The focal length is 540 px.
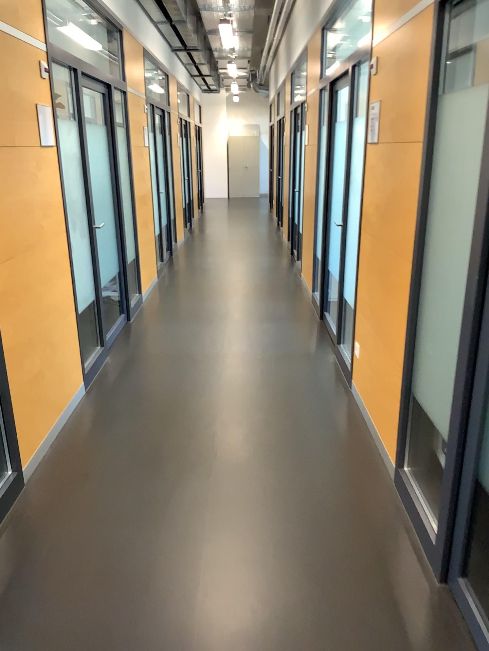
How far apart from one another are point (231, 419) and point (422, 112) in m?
1.96

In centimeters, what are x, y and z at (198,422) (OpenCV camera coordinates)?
(-27, 62, 322)

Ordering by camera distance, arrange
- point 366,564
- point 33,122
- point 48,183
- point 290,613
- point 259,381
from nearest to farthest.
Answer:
point 290,613, point 366,564, point 33,122, point 48,183, point 259,381

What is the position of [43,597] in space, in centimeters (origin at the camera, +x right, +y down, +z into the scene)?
(-73, 102, 197)

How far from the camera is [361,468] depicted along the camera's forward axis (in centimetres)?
274

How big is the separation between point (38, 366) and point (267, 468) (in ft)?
4.20

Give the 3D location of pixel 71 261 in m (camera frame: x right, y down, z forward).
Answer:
(-1.05, -0.34, 3.30)

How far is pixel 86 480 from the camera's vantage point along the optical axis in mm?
2658

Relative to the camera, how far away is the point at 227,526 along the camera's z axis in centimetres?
234

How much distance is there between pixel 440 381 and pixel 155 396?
2016 mm

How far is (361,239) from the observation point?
3305mm

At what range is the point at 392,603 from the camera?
6.34ft

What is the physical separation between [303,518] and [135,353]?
7.56 ft

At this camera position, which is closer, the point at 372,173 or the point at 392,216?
the point at 392,216

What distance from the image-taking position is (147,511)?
244cm

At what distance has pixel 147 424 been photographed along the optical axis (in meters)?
3.19

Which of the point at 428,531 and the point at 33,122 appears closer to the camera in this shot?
the point at 428,531

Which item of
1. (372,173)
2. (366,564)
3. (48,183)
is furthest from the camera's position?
(372,173)

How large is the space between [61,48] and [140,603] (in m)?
2.90

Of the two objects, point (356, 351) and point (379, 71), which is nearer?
point (379, 71)

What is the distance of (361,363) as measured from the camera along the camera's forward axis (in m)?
3.30

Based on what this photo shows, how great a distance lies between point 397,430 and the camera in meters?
2.63

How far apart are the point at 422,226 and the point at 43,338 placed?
1949 mm
